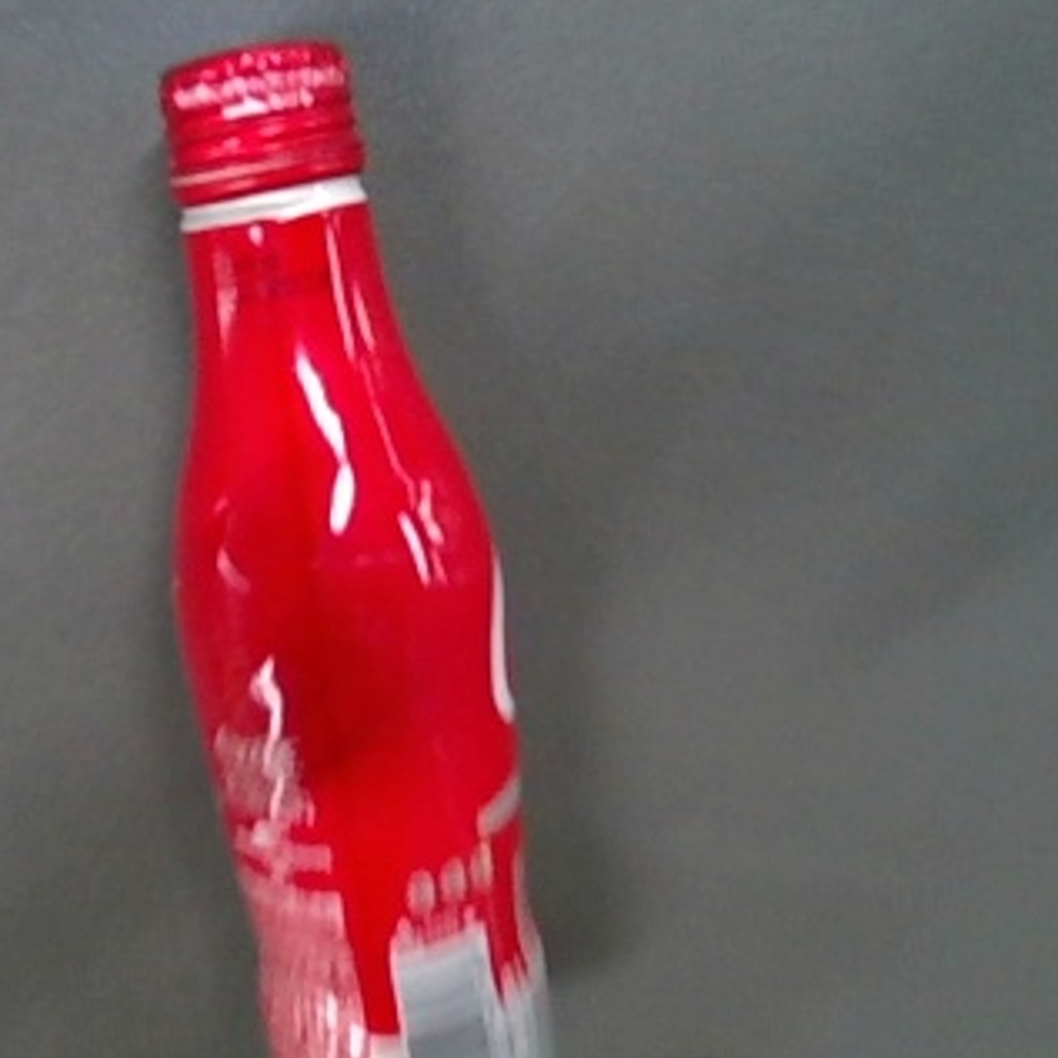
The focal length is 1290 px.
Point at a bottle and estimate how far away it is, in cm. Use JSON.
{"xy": [335, 545], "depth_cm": 17.9}
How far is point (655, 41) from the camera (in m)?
0.204
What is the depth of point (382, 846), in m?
0.189
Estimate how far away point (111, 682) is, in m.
0.231
